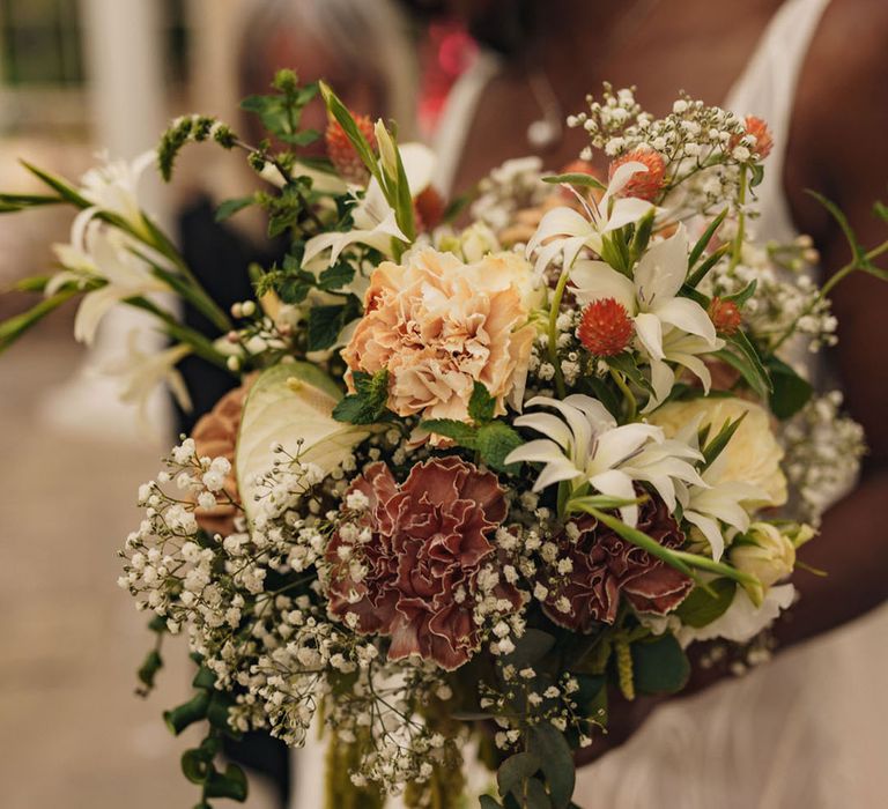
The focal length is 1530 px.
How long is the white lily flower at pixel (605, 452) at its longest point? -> 7 centimeters
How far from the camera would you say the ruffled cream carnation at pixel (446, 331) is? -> 54 centimeters
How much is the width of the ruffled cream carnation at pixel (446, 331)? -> 7 centimeters
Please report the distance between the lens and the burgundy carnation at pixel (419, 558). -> 55 centimeters
